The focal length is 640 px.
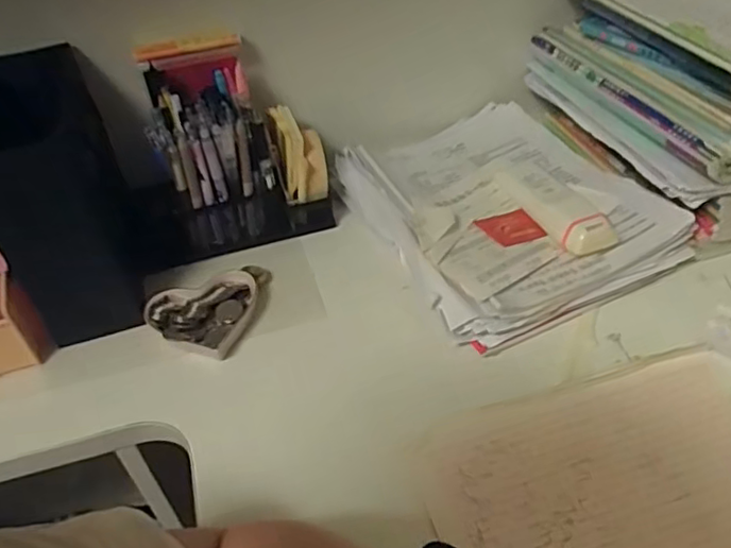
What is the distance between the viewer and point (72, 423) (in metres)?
0.520

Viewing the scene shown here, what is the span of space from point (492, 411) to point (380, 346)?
4.31 inches

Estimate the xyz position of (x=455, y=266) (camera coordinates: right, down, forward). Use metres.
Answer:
(0.077, -0.007, 0.549)

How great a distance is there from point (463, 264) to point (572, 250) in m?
0.103

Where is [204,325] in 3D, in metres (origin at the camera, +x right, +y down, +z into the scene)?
(-0.144, 0.046, 0.572)

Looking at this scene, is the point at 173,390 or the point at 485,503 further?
the point at 173,390

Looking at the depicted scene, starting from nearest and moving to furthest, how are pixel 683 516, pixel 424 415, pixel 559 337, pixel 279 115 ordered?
pixel 683 516
pixel 424 415
pixel 559 337
pixel 279 115

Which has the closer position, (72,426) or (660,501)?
(660,501)

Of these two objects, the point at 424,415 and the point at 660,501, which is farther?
the point at 424,415

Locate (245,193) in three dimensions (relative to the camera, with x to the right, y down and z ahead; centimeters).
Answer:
(-11.8, -7.9, 63.1)

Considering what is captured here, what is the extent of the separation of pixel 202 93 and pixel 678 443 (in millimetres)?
511

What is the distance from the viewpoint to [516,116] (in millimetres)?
750

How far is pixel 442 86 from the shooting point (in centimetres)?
94.4

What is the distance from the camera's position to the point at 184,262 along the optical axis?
66.1 centimetres

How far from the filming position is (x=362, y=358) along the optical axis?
0.542 metres

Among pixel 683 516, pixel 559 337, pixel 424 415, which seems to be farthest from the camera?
pixel 559 337

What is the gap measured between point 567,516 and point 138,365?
1.206 ft

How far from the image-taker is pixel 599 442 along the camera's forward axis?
1.555 ft

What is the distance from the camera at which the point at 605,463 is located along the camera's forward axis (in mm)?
462

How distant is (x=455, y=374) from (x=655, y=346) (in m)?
0.168

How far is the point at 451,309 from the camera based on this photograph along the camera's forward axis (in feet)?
1.758

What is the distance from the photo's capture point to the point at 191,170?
593mm

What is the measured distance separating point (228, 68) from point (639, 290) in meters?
0.437
